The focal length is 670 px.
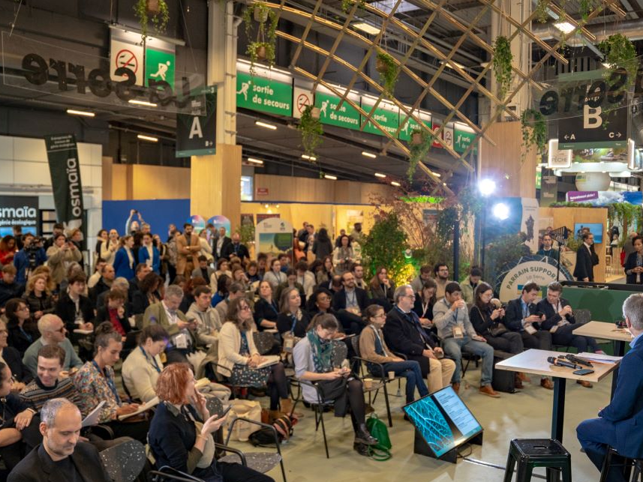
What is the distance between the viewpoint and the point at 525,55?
39.1ft

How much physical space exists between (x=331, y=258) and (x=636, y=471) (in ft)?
24.6

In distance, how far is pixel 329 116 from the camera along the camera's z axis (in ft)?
47.0

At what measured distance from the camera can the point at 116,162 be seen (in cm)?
2350

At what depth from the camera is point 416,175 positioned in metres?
22.0

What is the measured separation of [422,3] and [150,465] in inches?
340

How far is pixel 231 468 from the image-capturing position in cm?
386

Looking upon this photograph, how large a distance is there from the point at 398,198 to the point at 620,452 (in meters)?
8.48

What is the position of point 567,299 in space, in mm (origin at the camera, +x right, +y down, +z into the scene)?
(3297, 784, 8906)

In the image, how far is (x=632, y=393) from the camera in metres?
3.58

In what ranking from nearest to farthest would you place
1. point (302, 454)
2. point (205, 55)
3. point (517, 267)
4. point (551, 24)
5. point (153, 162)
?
point (302, 454)
point (517, 267)
point (551, 24)
point (205, 55)
point (153, 162)

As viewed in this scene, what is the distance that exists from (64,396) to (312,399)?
205 cm

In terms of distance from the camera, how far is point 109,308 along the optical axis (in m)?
6.90

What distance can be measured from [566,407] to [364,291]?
2832 millimetres

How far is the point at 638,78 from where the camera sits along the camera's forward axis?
25.6 ft

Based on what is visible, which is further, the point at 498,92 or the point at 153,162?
the point at 153,162

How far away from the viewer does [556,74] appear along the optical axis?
400 inches

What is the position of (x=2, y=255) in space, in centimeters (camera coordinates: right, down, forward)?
(-469, 23, 1008)

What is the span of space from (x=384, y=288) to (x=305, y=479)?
4877mm

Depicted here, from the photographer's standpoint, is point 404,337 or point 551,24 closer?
point 404,337

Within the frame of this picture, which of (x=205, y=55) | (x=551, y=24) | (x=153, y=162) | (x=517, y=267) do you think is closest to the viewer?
(x=517, y=267)

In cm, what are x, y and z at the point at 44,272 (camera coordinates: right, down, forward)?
(-302, 35, 745)

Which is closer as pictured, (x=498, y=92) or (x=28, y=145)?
(x=498, y=92)
